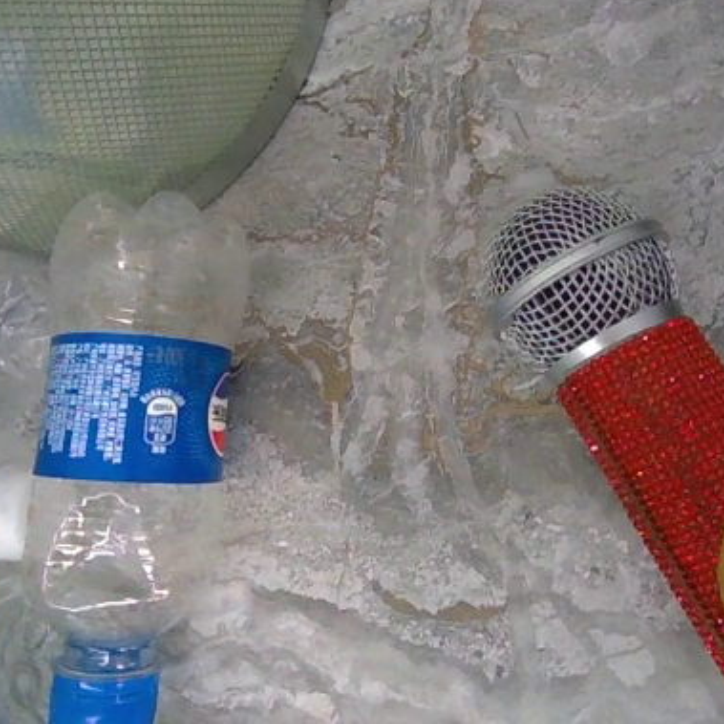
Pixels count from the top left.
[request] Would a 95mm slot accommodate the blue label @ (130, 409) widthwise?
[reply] yes
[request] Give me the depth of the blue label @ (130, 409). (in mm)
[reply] around 208mm
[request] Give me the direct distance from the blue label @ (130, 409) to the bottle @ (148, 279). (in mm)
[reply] around 37mm
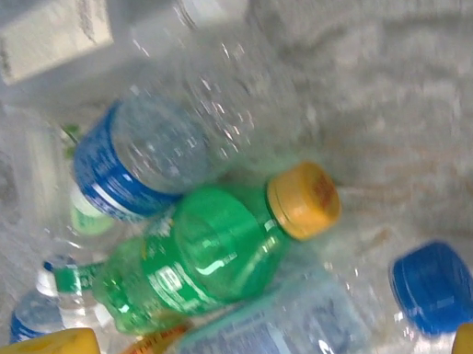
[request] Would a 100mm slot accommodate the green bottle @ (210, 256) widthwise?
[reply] yes
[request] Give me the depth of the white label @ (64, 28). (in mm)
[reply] around 189mm
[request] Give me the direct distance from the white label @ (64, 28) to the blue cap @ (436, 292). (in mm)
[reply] around 218mm
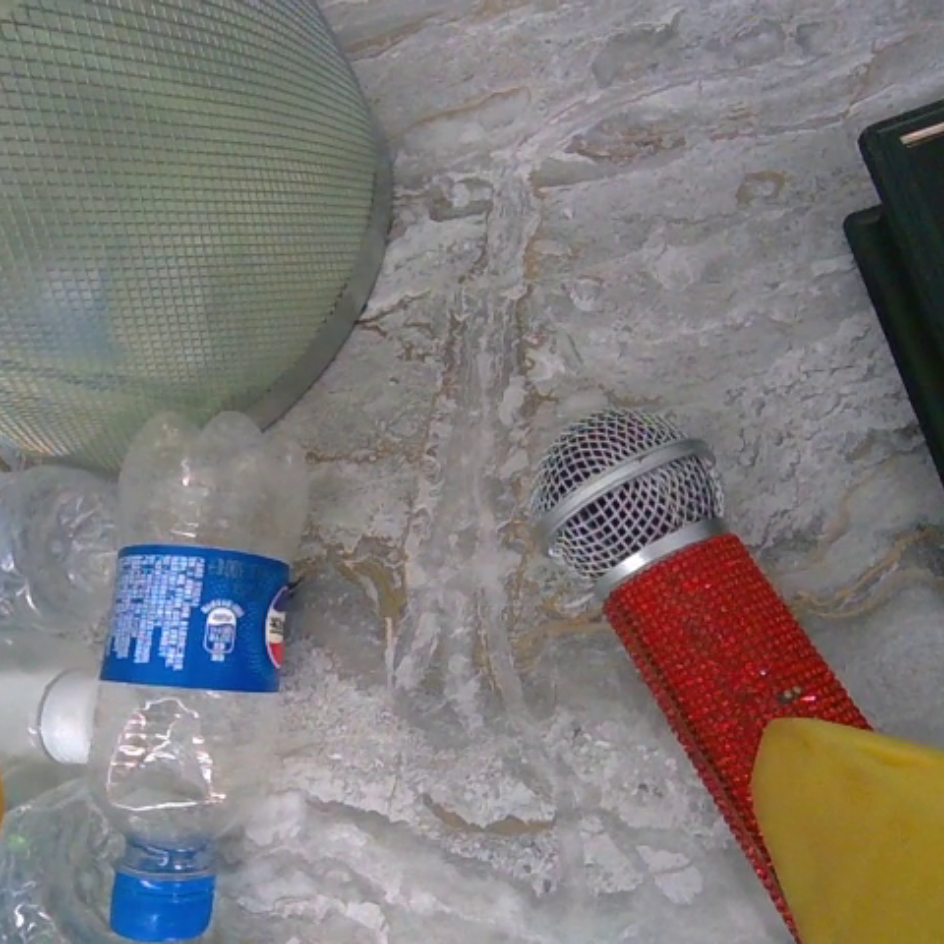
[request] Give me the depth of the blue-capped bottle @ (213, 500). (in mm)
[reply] around 233mm
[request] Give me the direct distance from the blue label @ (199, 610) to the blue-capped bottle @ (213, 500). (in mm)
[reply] around 33mm
